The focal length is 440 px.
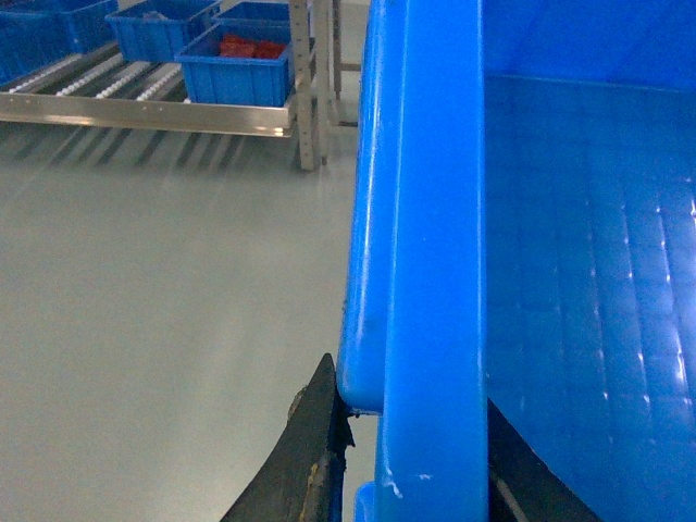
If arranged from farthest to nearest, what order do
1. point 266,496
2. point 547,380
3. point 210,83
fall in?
point 210,83, point 547,380, point 266,496

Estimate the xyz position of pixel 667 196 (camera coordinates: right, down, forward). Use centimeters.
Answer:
(18.3, -4.5, 25.9)

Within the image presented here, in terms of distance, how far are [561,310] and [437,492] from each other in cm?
19.7

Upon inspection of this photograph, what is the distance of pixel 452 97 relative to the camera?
0.07 metres

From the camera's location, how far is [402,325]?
0.221ft

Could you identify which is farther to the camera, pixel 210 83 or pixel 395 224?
pixel 210 83

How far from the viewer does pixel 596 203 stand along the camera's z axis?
253 millimetres

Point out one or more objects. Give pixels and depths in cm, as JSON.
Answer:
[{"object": "blue box", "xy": [235, 71], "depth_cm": 143.6}]

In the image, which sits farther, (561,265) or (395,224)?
(561,265)

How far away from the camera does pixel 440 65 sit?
0.252ft

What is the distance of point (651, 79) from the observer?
0.27 meters

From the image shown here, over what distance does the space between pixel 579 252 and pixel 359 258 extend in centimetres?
20.8

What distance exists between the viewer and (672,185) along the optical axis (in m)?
0.26

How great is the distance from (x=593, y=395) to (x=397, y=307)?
0.648 ft

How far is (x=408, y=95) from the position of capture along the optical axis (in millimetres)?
76

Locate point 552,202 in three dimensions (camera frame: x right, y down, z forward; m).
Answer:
(0.112, -0.039, 0.252)

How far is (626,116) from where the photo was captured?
10.75 inches

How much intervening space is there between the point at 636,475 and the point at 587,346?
2.51 inches
